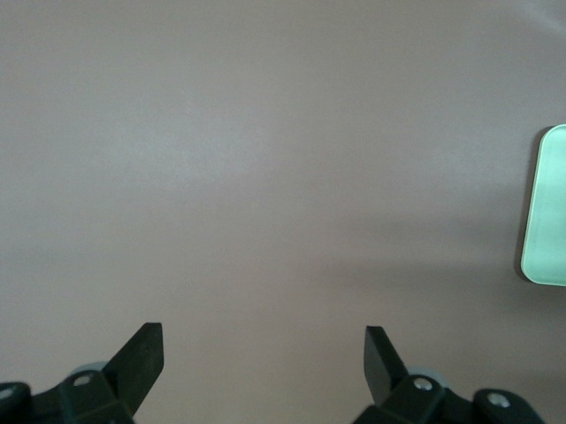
From the lens, the table at pixel column 263, row 340 is about 24 inches away.
Relative to the camera, pixel column 83, row 345 sits at a depth of 25 inches.
The distance between the lens and pixel column 532, row 87 is 22 inches.
The vector from the table at pixel column 263, row 340 to pixel column 466, row 366 has a length of 14 inches.
In camera coordinates, pixel column 466, row 366 has a depth of 24 inches.
Pixel column 542, row 89 appears at a camera distance of 22 inches.
